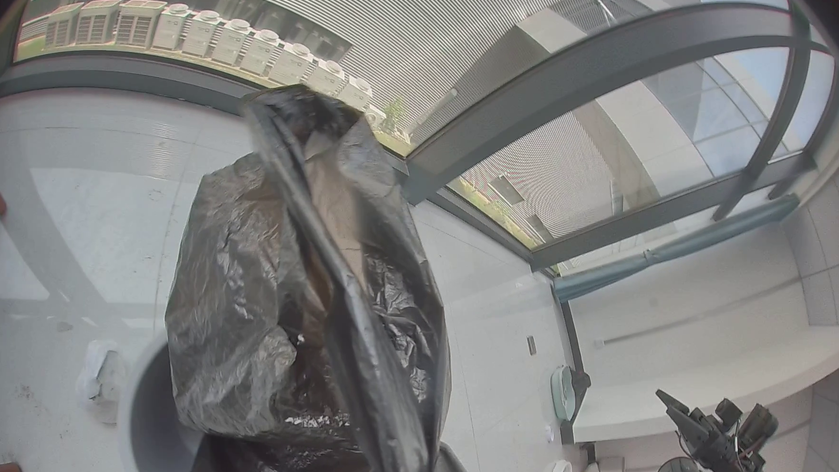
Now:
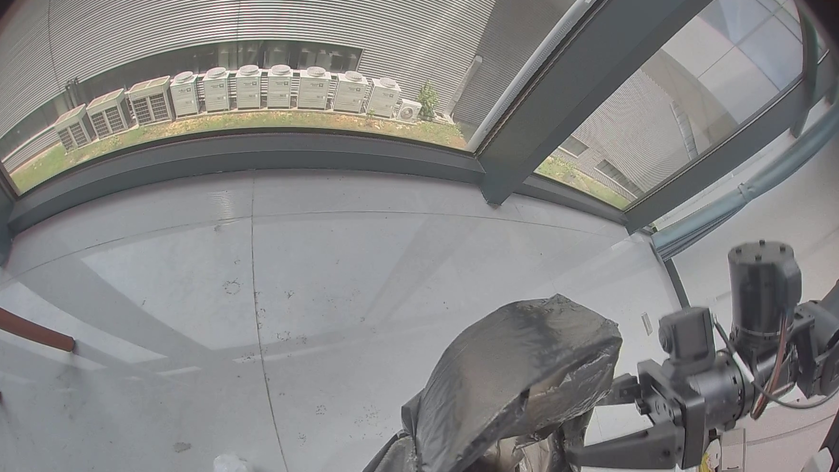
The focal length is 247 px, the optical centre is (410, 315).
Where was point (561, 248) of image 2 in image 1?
[462, 260]
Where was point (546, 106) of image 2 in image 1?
[474, 131]
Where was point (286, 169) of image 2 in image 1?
[238, 116]
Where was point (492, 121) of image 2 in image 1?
[428, 134]
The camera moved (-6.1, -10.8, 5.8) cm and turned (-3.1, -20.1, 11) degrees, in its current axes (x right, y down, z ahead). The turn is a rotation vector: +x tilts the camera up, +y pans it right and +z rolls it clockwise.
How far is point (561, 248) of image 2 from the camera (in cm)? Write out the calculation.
Match in image 1: (462, 260)
Lens distortion: too large to triangulate
Depth ≈ 82.1 cm
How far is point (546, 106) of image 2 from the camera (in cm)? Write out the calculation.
Match in image 1: (474, 131)
Lens distortion: too large to triangulate
Depth ≈ 45.5 cm
